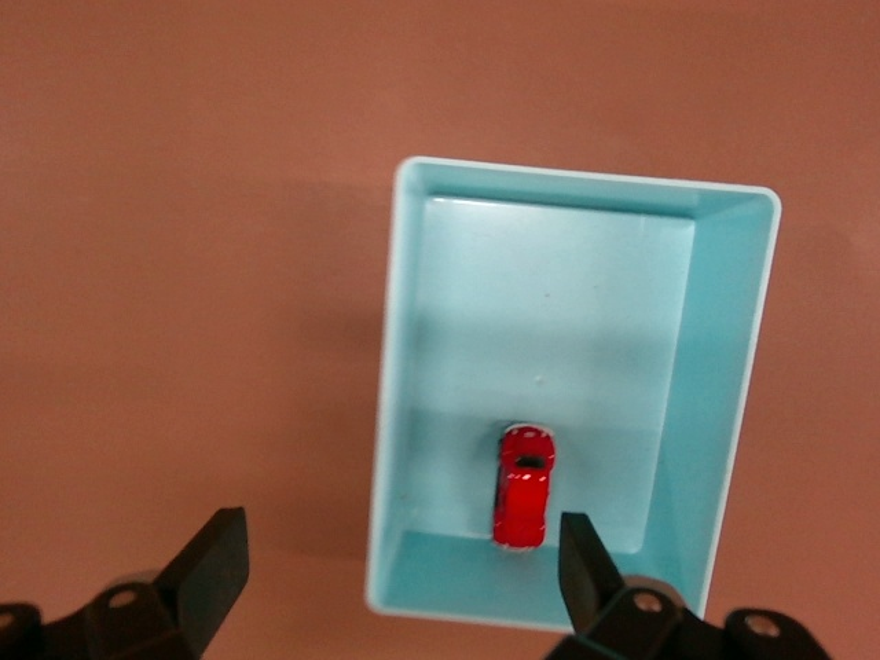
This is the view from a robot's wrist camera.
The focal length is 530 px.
**Question:** How much lateral travel brings the tool tip in line with the car?
**Answer:** 0.081 meters right.

**Question:** 0.1 meters forward along the gripper axis — would that still leave it short of the car? (yes/no)
**Answer:** Yes.

**Question:** The blue box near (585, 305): offset from the fingertips, in the hand frame?
**Answer:** 0.132 meters right, then 0.049 meters up, then 0.287 meters forward.

